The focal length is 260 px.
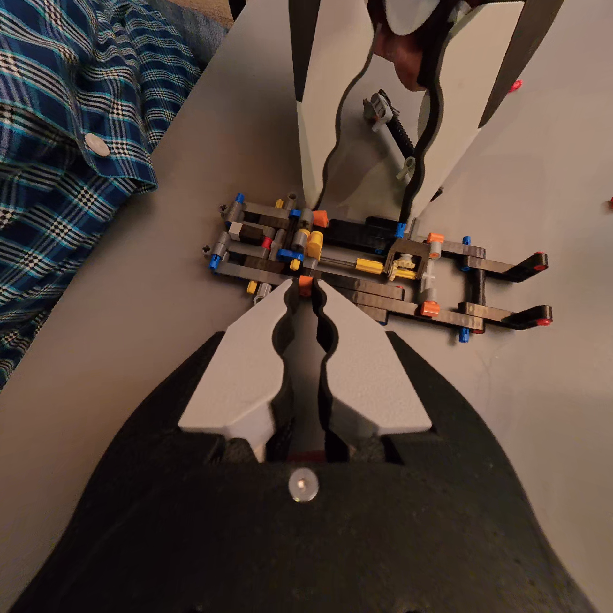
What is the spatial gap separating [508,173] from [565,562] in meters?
0.236

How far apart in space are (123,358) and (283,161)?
0.176 m

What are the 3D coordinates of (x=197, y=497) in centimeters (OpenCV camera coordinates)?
(-2.0, 3.5, 4.7)

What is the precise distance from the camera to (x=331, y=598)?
0.037 m

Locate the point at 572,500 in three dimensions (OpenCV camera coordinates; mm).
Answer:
(135, 98, 130)

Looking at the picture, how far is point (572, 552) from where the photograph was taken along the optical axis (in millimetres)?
123

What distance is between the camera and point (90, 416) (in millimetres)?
142

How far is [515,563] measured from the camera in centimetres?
4.0

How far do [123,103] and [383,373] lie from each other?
19.1 centimetres

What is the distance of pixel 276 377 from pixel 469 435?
51mm

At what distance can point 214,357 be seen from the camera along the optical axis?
83 mm

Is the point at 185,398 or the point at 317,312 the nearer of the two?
the point at 185,398

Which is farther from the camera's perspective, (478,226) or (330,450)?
(478,226)

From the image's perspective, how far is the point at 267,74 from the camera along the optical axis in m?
0.229

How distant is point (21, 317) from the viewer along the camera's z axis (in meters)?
0.154

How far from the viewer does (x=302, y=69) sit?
11.6cm

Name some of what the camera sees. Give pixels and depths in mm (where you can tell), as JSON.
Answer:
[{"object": "loose red pin", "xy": [515, 85]}, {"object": "black toothed rack", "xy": [386, 111], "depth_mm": 188}]
